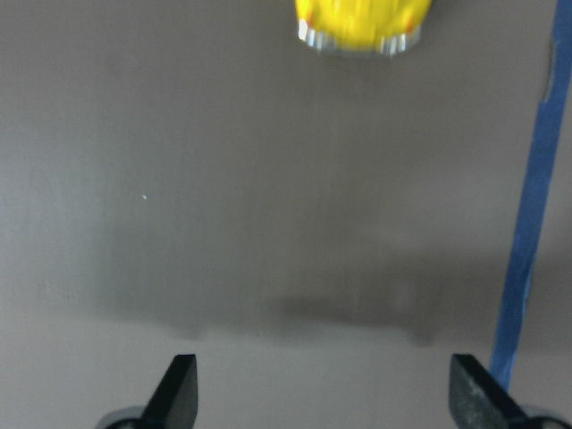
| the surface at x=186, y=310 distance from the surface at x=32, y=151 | 0.090 m. |
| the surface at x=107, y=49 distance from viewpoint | 0.160 m. |
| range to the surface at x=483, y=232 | 0.166 m. |
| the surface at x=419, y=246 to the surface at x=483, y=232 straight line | 0.026 m. |
